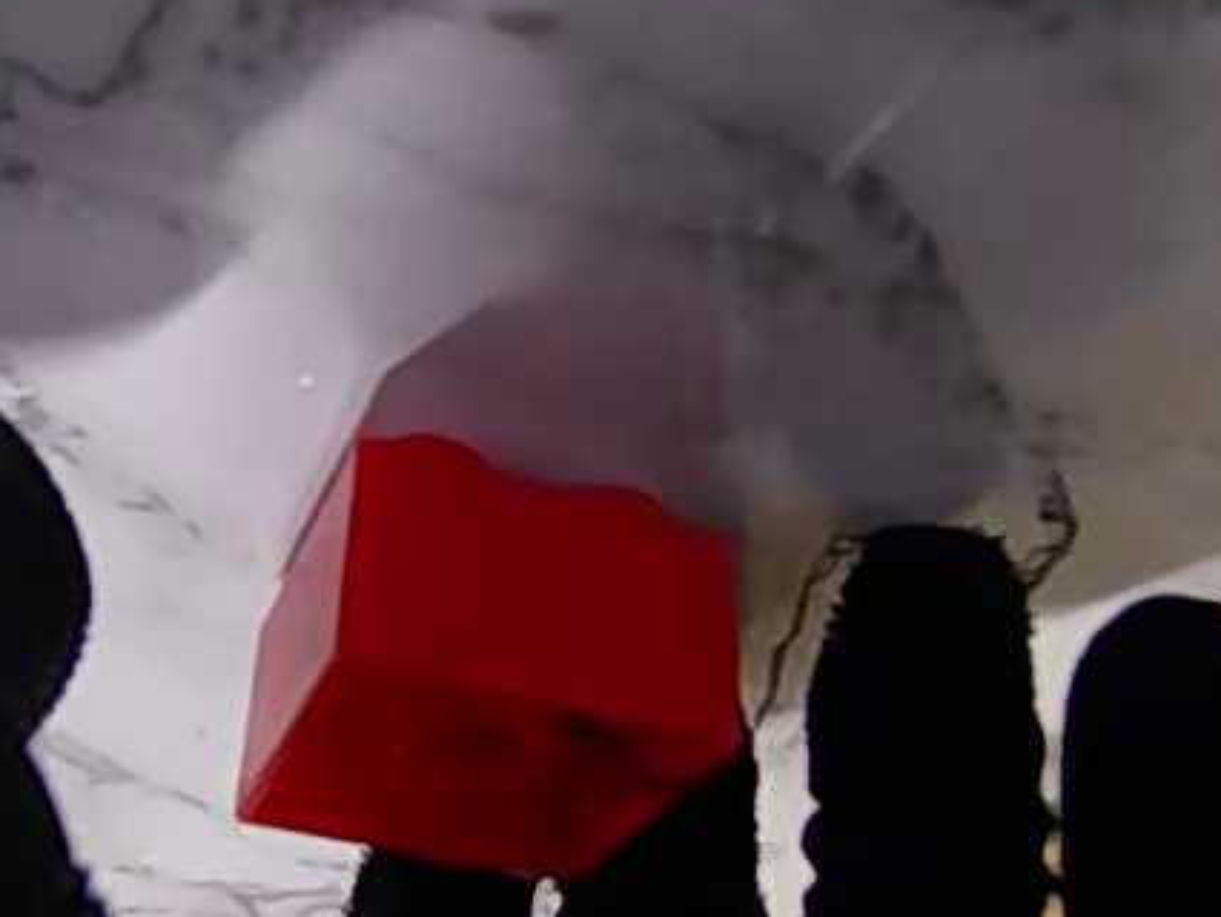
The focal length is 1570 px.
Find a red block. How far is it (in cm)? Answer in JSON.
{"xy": [500, 629], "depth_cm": 11.3}
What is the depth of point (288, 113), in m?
0.10
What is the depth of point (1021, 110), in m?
0.10
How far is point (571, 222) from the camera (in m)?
0.10
